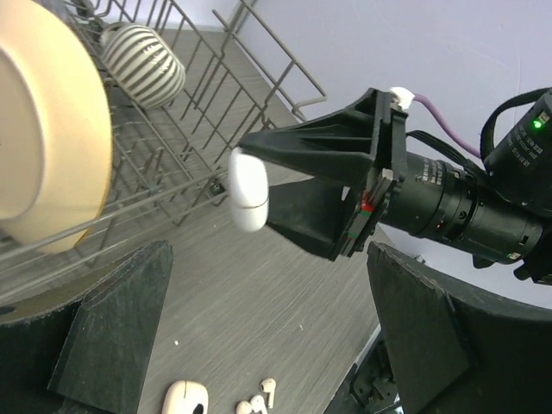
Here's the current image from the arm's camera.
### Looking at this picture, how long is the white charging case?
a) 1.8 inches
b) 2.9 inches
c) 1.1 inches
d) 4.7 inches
a) 1.8 inches

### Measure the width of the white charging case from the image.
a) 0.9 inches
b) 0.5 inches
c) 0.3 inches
a) 0.9 inches

